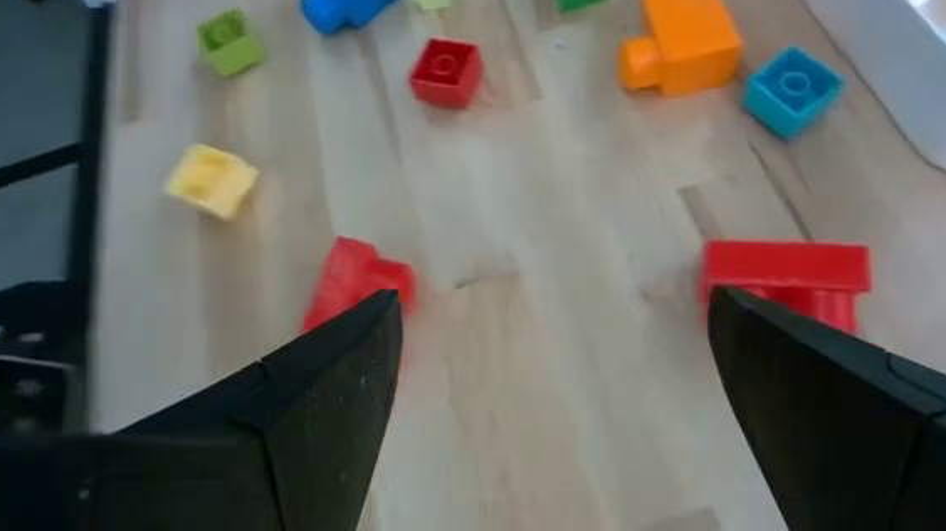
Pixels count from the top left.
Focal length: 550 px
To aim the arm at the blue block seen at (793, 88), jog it 12.6cm right and 2.5cm up.
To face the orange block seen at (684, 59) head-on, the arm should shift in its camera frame up.
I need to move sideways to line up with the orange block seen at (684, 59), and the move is 7.3cm right.
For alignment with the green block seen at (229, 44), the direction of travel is left.
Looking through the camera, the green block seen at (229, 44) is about 33.9cm away.
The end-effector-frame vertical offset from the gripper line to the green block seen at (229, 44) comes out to 4.3cm up.
